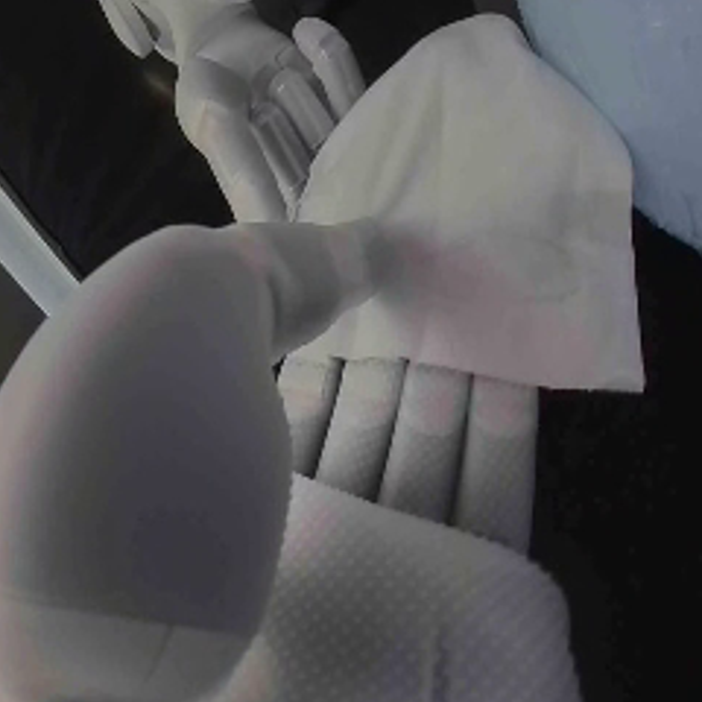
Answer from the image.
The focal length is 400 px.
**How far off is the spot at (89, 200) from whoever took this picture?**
approximately 113 centimeters

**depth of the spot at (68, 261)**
approximately 128 centimeters

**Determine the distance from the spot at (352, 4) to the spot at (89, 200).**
approximately 102 centimeters

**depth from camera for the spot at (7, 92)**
approximately 84 centimeters

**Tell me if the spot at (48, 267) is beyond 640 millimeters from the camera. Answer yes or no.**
yes

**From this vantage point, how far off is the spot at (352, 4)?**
approximately 84 centimeters

